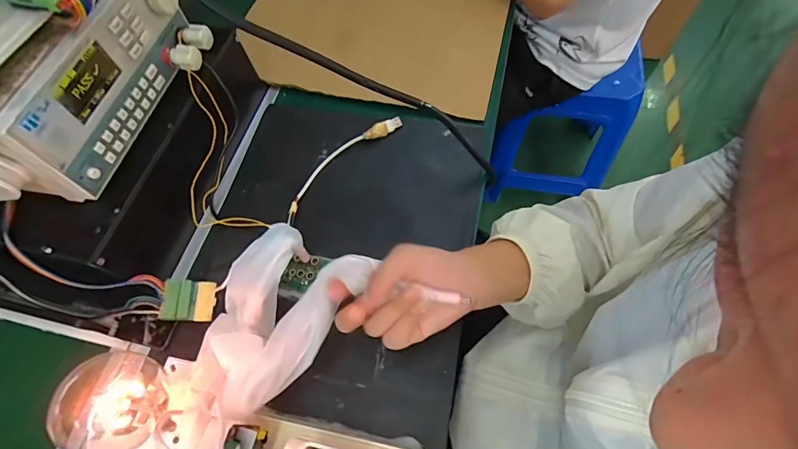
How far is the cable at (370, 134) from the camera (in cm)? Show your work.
Opposite edges: (287, 216), (399, 116)
Actual span ≈ 18.0 cm
Apparent span = √((399 − 287)² + (216 − 116)²) = 150 px
Focal length ≈ 400 px
Depth = focal length × actual span / apparent span = 400 × 18.0 / 150 = 48.0 cm
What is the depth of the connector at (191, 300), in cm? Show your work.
Opposite edges: (162, 301), (216, 301)
Actual span ≈ 5.5 cm
Apparent span = 216 − 162 = 54 px
Depth = focal length × actual span / apparent span = 400 × 5.5 / 54 = 40.7 cm
